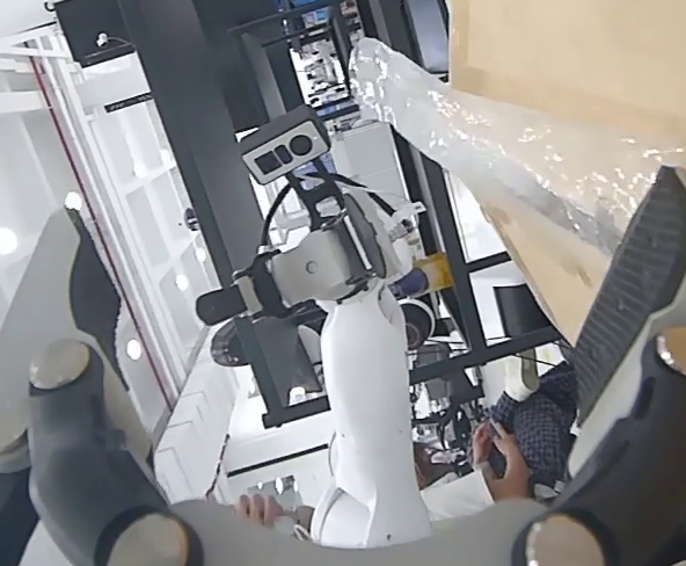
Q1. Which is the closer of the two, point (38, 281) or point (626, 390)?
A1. point (626, 390)

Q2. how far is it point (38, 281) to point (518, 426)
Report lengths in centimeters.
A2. approximately 165cm

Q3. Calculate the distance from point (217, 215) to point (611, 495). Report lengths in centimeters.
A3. approximately 76cm

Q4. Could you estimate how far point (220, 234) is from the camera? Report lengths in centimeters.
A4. approximately 79cm

